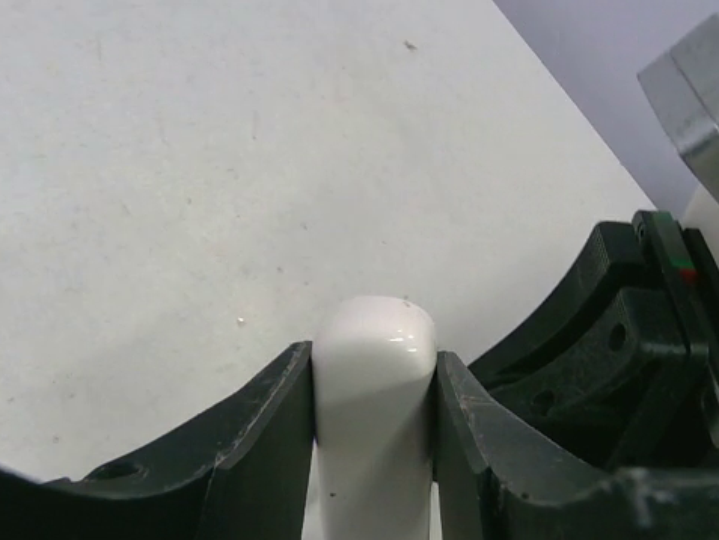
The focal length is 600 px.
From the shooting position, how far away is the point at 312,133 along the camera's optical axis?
16.54 inches

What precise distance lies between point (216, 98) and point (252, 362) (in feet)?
0.584

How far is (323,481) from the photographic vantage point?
0.145 m

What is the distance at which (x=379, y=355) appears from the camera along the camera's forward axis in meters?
0.125

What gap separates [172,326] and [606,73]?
0.548m

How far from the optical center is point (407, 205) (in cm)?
43.5

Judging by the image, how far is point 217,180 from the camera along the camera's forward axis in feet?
1.189

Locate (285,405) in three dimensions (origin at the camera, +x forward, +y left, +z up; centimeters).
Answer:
(11.0, 1.4, -2.5)

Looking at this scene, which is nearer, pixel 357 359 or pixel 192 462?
pixel 192 462

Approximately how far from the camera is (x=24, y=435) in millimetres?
255

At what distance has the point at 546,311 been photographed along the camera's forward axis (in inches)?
7.49

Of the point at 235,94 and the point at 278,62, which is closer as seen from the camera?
the point at 235,94

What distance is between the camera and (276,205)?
0.376m

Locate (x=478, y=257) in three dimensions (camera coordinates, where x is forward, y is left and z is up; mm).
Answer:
(448, -91, 10)

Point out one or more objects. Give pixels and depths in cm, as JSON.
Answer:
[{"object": "stapler", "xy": [374, 530], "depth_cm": 14.8}]

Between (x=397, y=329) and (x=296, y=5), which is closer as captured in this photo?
(x=397, y=329)

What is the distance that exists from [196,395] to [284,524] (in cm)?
20.0

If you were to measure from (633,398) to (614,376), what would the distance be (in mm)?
11
